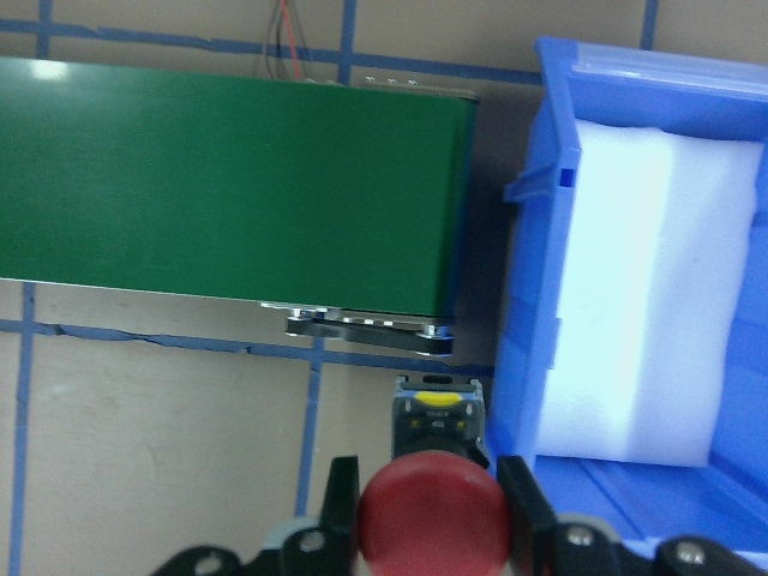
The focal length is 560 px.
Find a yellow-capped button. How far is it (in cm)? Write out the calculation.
Position in the image: (433, 399)
Endpoints: (417, 399), (461, 399)
Apparent size = 461 - 417 = 44 px
Physical size ~ 1.4 cm
Distance = focal length * physical size / apparent size = 560 * 1.4 / 44 = 17.8 cm
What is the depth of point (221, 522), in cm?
47.5
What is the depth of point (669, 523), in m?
0.373
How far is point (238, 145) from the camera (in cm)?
37.6
